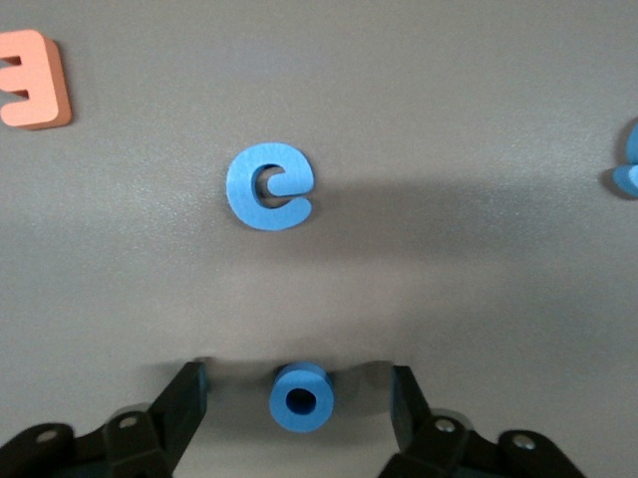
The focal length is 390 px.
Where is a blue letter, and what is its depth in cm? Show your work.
Position in the image: (295, 181)
Endpoints: (226, 186), (313, 186)
Span in the image = 313 − 226 = 87 px
True span ≈ 3.1 cm
Depth = focal length × true span / span in the image = 390 × 3.1 / 87 = 13.9 cm
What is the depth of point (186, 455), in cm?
15.5
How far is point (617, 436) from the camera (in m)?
0.156
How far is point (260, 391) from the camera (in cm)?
15.3
